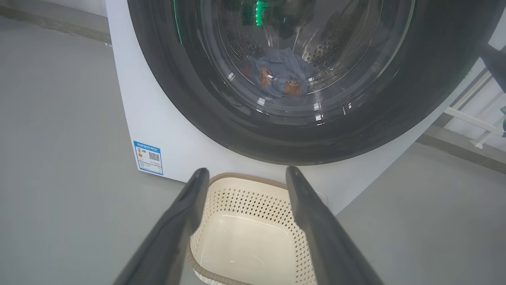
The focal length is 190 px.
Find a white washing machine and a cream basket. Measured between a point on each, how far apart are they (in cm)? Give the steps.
White washing machine: pixel (218, 79), depth ~ 32.3 cm
Cream basket: pixel (248, 249), depth ~ 46.0 cm
Offset across the image ~ 37.0 cm
Depth offset = 46.0 - 32.3 = 13.7 cm
Distance = sqrt(offset across the image**2 + depth offset**2) = sqrt(37.0**2 + 13.7**2) = 39.5 cm
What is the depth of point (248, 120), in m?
0.341
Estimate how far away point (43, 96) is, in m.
0.608
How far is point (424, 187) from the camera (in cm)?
79.8
